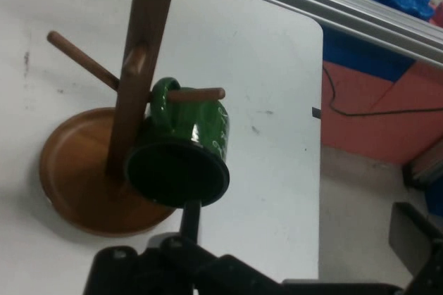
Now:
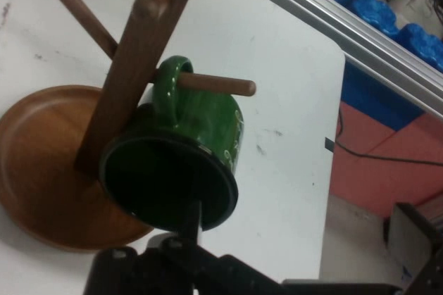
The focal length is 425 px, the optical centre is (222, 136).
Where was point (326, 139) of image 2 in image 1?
[313, 108]
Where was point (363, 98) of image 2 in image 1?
[356, 58]
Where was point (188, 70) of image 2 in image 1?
[175, 86]
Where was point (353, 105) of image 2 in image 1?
[348, 67]
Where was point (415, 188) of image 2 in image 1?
[424, 131]
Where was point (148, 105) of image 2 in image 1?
[150, 118]
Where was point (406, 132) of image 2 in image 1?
[403, 82]
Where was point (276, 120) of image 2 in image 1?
[266, 101]
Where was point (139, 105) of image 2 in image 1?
[144, 118]
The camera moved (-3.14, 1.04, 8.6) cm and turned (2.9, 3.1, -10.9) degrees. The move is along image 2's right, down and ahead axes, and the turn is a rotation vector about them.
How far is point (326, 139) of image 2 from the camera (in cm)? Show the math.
Match in image 1: (313, 108)
Lens distortion: small
Without the rotation = (313, 108) rotated by (-2.9, -3.1, 10.9) degrees = (291, 145)
Disparity in x = 291 - 326 = -35 px
Pixels from centre = 291 - 222 = 69 px
Depth = (focal length · move right - pixels from centre · move ahead) / disparity = (425 · (-3.14) - 69 · 8.6) / (-35) = (-1334.5 - 593.4) / (-35) = -1927.9 / (-35) = 55.1 cm
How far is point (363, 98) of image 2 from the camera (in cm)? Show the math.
Match in image 1: (356, 58)
Lens distortion: small
Without the rotation = (356, 58) rotated by (-2.9, -3.1, 10.9) degrees = (340, 105)
Disparity in x = 340 - 363 = -23 px
Pixels from centre = 340 - 222 = 118 px
Depth = (focal length · move right - pixels from centre · move ahead) / disparity = (425 · (-3.14) - 118 · 8.6) / (-23) = (-1334.5 - 1014.8) / (-23) = -2349.3 / (-23) = 102.1 cm
